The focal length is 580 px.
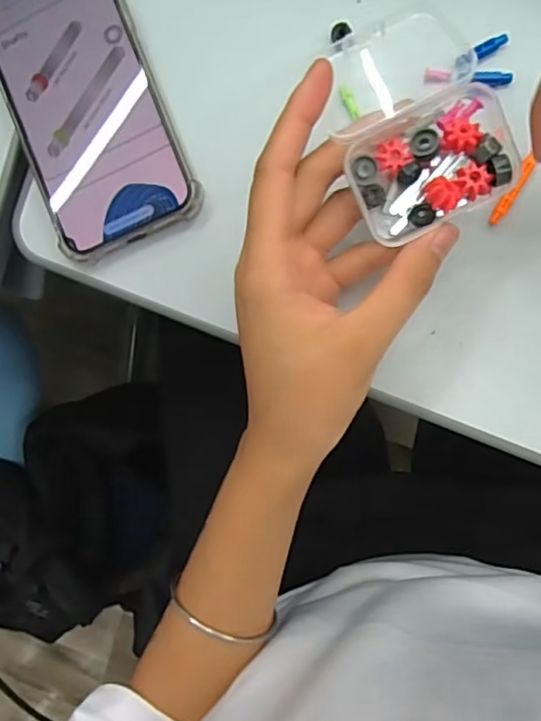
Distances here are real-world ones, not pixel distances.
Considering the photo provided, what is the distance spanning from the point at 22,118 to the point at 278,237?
0.592 ft

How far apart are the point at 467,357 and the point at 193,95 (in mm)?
197

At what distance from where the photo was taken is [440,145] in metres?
0.24

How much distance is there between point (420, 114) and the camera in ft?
0.80

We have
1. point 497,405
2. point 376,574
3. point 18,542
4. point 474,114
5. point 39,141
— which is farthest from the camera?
point 18,542

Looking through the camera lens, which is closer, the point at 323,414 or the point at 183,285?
the point at 323,414

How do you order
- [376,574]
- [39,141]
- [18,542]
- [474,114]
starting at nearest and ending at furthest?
[474,114], [39,141], [376,574], [18,542]

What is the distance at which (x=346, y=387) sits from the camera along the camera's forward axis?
242mm

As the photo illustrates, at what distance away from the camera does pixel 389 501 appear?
49.6cm

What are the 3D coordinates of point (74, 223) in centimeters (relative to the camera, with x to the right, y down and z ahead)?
(-10.5, -7.3, 31.1)

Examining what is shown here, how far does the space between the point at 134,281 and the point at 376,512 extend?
0.961 ft

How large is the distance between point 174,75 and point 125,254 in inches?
3.82

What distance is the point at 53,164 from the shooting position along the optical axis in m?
0.32

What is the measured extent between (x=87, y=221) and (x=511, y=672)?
313 millimetres

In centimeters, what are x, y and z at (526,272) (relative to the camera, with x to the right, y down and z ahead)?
(12.3, -4.2, 27.9)

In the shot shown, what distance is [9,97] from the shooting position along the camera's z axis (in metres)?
0.32

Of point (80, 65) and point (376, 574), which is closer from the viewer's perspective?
point (80, 65)

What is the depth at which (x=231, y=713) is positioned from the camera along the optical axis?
0.28m

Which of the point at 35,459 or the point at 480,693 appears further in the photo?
the point at 35,459

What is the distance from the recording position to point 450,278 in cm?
28.5

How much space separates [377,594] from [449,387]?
0.15 meters

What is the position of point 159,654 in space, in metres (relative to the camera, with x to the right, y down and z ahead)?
(-0.064, 0.169, 0.328)

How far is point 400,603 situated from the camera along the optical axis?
345 millimetres
